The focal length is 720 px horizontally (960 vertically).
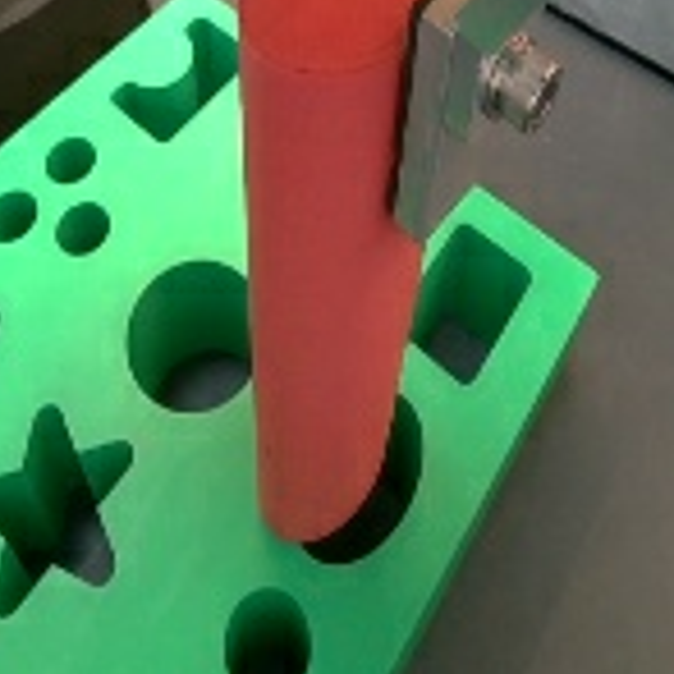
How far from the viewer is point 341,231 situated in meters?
0.14

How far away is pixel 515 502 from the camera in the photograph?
304 mm

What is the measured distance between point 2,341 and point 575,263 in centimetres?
22.6

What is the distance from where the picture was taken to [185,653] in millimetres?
223

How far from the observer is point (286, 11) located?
117 millimetres

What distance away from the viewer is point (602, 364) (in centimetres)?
33.5

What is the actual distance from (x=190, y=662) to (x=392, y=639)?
0.06 meters

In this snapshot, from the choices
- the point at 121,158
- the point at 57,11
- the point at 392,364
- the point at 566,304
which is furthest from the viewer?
the point at 57,11

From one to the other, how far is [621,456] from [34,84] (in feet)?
1.02

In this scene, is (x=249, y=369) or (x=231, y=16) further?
(x=231, y=16)

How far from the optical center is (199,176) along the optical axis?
30.5cm

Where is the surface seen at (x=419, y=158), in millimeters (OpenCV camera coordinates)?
(14, -23, 121)

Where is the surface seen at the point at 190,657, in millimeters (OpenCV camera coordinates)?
(-45, 73, 223)

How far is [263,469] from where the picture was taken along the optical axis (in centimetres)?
21.5

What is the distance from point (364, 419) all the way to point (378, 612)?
6.8 cm

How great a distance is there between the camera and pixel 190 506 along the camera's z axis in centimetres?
24.3

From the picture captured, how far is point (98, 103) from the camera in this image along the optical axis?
1.057 feet

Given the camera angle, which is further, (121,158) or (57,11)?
(57,11)

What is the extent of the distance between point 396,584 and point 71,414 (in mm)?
122

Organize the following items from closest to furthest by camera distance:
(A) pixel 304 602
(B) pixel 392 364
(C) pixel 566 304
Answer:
(B) pixel 392 364 < (A) pixel 304 602 < (C) pixel 566 304

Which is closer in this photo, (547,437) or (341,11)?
(341,11)

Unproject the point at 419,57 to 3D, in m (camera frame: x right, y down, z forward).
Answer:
(0.013, -0.033, 0.110)

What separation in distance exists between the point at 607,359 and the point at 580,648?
0.10 meters
